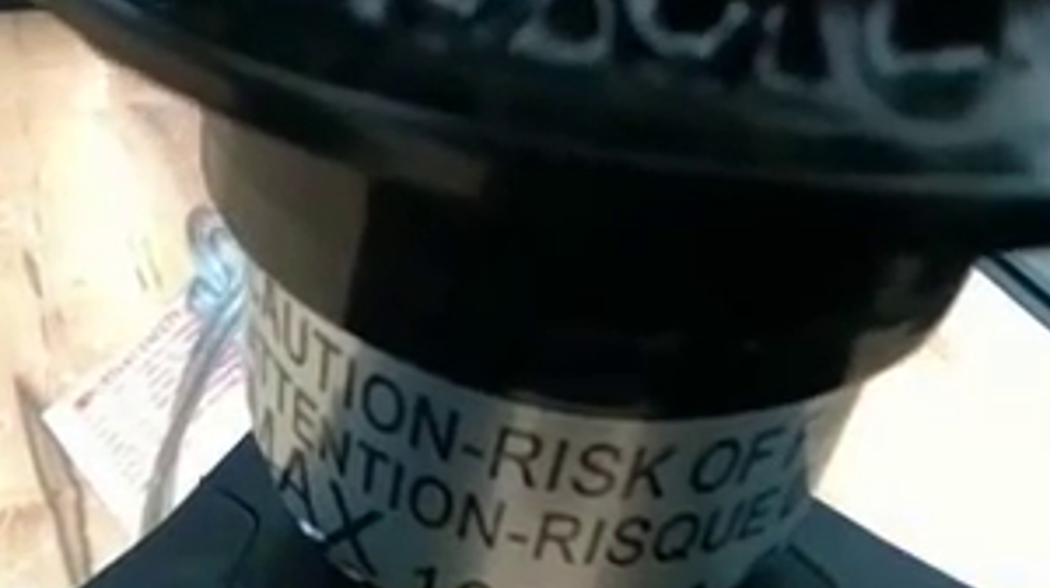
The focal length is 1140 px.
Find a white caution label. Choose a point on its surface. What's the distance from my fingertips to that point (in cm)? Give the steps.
Where the fingertips would meet: at (481, 390), depth ~ 11.0 cm
White caution label: at (551, 523), depth ~ 5.6 cm
Ahead = object depth - fingertip depth = 5.6 - 11.0 = -5.4 cm
Right of the fingertips ~ -0.1 cm
Down from the fingertips ~ -0.3 cm
Distance = sqrt(ahead**2 + right**2 + down**2) = sqrt((-5.4)**2 + (-0.1)**2 + (-0.3)**2) = 5.4 cm
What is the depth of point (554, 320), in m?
0.049
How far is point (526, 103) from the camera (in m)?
0.042
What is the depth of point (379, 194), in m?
0.049
